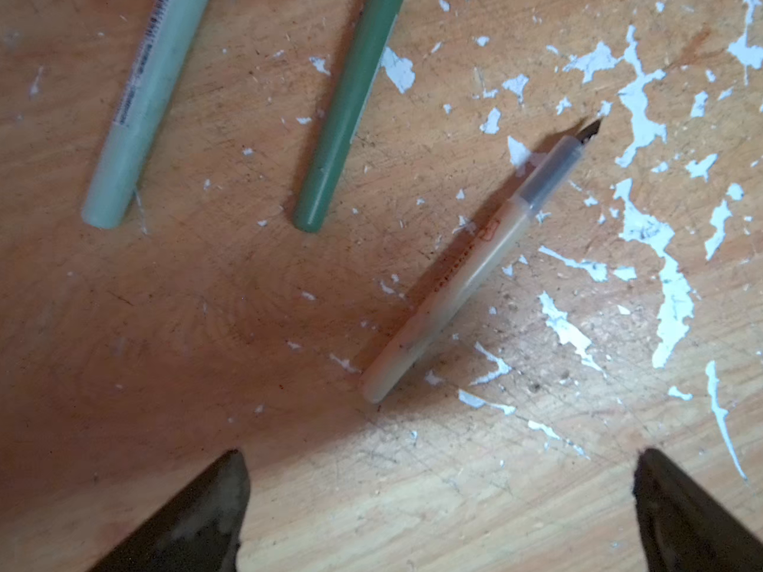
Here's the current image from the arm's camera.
Question: Which side of the pale green pen seen at <148, 87> do I nudge, left or right, so it ends up farther from the middle of the image?
Answer: right

Question: To slide the pale green pen seen at <148, 87> until it touches the tan pen seen at <469, 264>, which way, right or left, must the pale green pen seen at <148, 87> be pushed as seen in the image?
Answer: right

Question: If a cloth is pulled across the picture starting from the left edge, which gets covered first: the dark green pen seen at <351, 99> or the tan pen seen at <469, 264>?
Answer: the dark green pen

